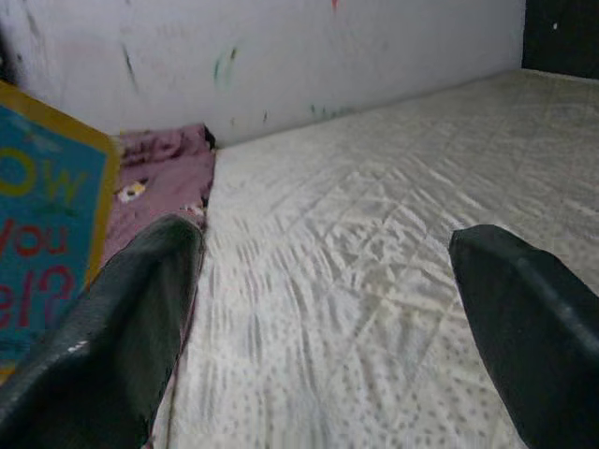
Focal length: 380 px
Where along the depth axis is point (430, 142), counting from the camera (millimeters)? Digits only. 1074
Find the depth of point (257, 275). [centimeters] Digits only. 72.1
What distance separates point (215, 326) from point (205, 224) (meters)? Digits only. 0.355
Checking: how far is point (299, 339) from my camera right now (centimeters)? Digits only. 56.9
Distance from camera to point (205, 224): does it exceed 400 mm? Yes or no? Yes.
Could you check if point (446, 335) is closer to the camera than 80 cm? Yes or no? Yes.
